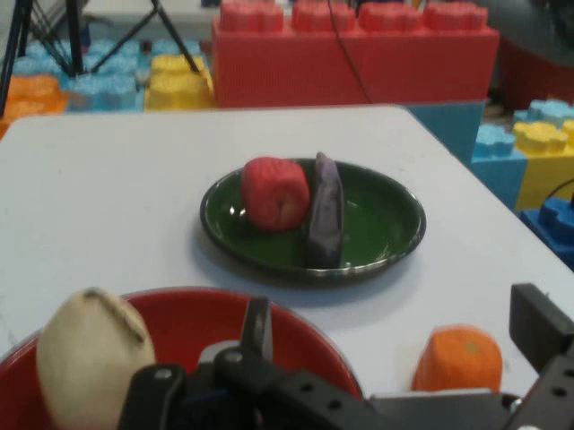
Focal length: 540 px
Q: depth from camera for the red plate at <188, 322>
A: 16.3 inches
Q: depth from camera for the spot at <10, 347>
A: 16.0 inches
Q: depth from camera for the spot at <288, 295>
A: 18.6 inches
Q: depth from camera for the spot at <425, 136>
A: 31.2 inches
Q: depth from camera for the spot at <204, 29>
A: 62.0 inches
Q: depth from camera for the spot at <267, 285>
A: 19.0 inches
